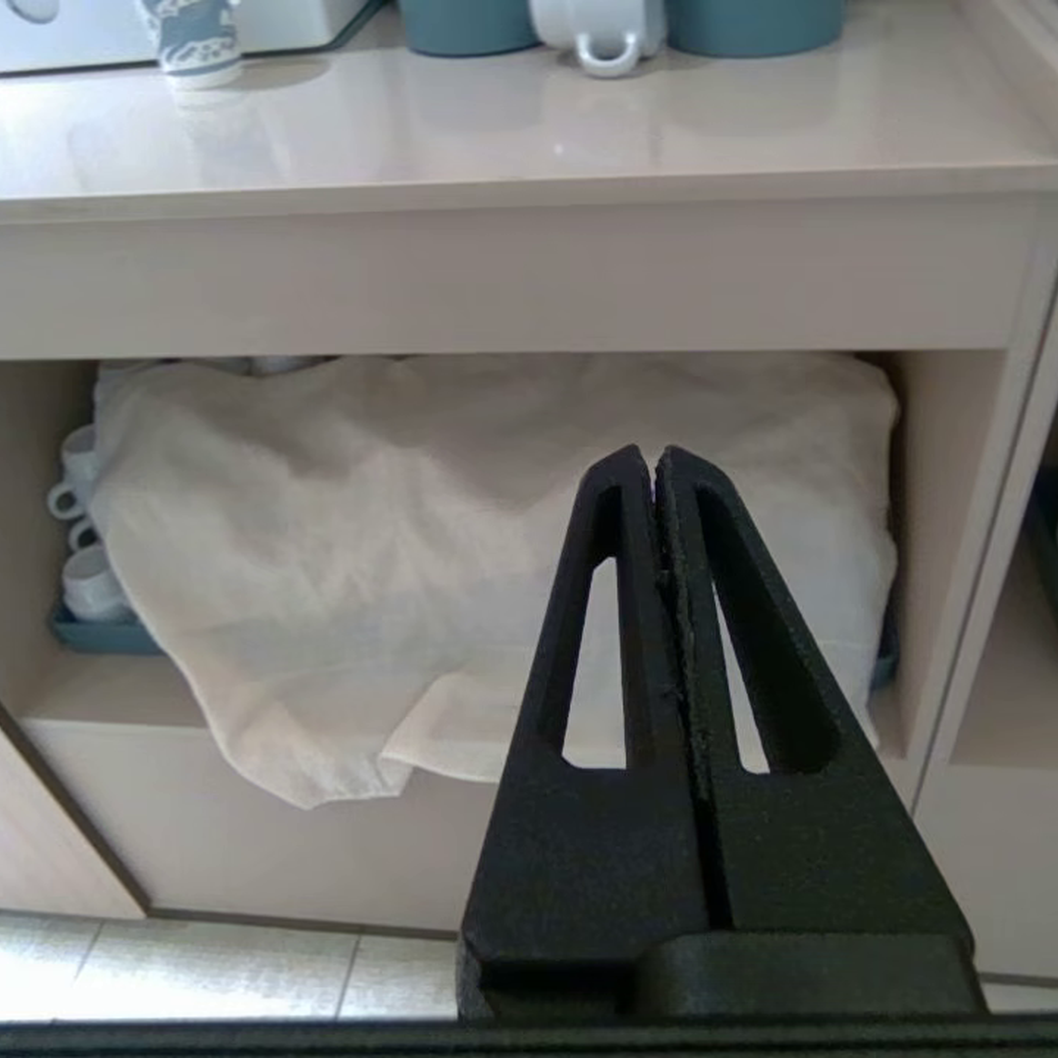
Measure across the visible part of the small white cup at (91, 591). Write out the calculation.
True span ~ 7.2 cm
Edge pixels: (74, 554), (106, 622)
Span in pixels = sqrt((106 - 74)**2 + (622 - 554)**2) = 75 px
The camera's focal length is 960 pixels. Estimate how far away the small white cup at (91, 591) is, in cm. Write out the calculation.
Depth = focal length * true span / span in pixels = 960 * 7.2 / 75 = 92.2 cm
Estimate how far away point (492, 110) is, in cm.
56.1
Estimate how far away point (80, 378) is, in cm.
96.5
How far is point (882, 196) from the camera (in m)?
0.463
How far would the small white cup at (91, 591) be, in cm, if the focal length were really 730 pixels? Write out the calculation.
Depth = focal length * true span / span in pixels = 730 * 7.2 / 75 = 70.1 cm
